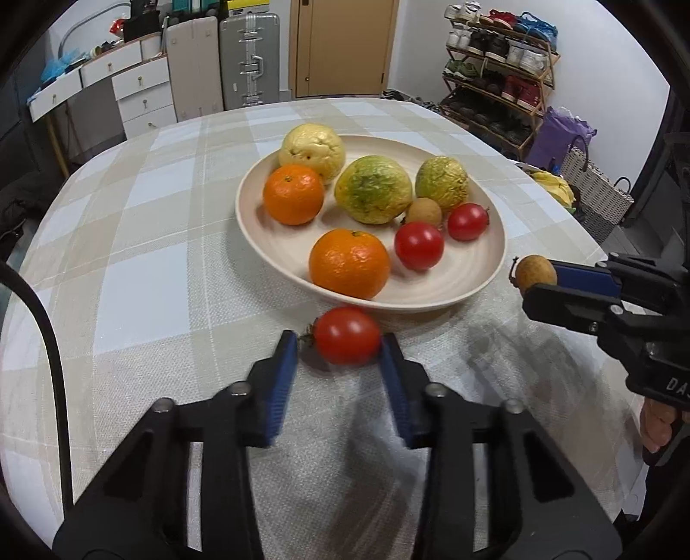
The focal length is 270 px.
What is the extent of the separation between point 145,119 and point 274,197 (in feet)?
5.38

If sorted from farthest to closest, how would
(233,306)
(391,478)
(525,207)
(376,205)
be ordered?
(525,207), (376,205), (233,306), (391,478)

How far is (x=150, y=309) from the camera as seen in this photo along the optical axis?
0.438 feet

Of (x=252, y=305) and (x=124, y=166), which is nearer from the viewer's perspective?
(x=252, y=305)

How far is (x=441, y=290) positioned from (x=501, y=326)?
1.95 inches

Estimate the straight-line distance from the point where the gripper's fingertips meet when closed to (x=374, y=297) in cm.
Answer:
3.3

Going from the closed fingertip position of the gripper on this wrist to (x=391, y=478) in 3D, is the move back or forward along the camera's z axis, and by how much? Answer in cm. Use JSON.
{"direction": "back", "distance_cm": 4.0}

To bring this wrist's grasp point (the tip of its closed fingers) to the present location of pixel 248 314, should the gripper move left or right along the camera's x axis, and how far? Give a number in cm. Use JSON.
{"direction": "left", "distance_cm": 5.0}

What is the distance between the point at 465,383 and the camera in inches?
4.79

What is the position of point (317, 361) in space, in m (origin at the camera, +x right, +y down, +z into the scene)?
(-0.010, 0.046, 0.127)

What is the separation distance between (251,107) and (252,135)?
0.14 meters

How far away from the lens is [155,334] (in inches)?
4.88

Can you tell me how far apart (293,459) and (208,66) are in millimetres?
1690

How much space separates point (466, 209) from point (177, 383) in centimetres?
21.5

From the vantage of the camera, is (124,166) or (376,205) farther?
(124,166)

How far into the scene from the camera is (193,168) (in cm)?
23.9

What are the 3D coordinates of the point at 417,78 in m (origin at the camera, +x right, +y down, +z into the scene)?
(0.674, -1.639, 1.755)

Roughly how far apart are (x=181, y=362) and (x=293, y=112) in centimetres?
38.2

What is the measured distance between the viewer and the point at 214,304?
141 millimetres

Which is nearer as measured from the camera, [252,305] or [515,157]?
[252,305]

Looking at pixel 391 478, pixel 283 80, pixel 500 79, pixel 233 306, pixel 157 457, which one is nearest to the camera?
pixel 157 457

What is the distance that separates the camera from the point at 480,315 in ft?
0.49

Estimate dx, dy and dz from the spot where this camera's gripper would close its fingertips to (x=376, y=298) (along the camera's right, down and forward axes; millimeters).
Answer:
(21, -19, 16)

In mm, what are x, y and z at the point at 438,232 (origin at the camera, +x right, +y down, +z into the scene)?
(60, -23, 150)

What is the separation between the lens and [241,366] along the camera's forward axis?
0.12 metres

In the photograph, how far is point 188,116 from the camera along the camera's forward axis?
3.919 feet

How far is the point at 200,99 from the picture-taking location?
3.803 feet
